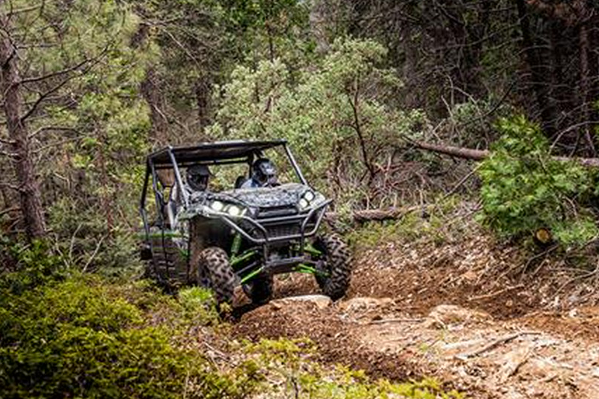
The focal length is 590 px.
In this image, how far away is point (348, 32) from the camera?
14031 mm

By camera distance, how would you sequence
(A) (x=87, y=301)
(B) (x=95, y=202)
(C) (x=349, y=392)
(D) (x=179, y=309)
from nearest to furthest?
(C) (x=349, y=392) < (A) (x=87, y=301) < (D) (x=179, y=309) < (B) (x=95, y=202)

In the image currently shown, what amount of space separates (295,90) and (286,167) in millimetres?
1858

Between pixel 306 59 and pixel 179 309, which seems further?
pixel 306 59

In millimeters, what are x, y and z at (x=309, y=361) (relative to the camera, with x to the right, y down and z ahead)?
(80, 1333, 4861)

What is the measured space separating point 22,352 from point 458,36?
12913 mm

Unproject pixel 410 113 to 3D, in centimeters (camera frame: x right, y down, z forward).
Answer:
(219, -171, 1170)

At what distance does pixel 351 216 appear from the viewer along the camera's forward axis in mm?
10678

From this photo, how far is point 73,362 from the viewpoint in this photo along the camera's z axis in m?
2.24

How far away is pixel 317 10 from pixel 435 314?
1277 cm

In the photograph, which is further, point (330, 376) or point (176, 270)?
point (176, 270)

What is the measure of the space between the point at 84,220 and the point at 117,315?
987 cm

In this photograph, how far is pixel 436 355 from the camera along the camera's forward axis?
15.5 ft

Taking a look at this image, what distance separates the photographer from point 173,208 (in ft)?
26.8

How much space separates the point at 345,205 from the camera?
35.3ft

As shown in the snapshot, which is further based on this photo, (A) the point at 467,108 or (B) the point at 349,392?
(A) the point at 467,108

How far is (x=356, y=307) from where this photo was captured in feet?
22.1

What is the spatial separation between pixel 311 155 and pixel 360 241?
8.18ft

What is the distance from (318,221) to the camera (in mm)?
7050

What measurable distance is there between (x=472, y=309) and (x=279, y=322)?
2.06 metres

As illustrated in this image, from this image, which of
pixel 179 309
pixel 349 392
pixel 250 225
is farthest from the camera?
pixel 250 225

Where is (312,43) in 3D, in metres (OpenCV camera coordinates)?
(0.43, -4.97, 18.94)

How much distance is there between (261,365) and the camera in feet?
10.2
